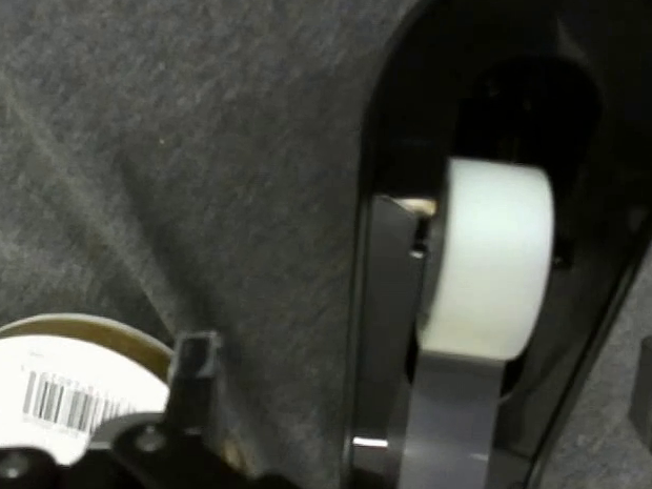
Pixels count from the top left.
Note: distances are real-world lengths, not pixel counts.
Q: What's the length of the vector from the spot at pixel [174, 102] to the spot at pixel [404, 9]? No need to be exact. Write numbers in words.
A: seven centimetres
Q: Distance of the spot at pixel [160, 85] from camera < 10 centimetres?
A: no
Q: So how far away from us is the spot at pixel [174, 102] in this picture? No need to be exact. Write numbers in words.
A: twenty-two centimetres
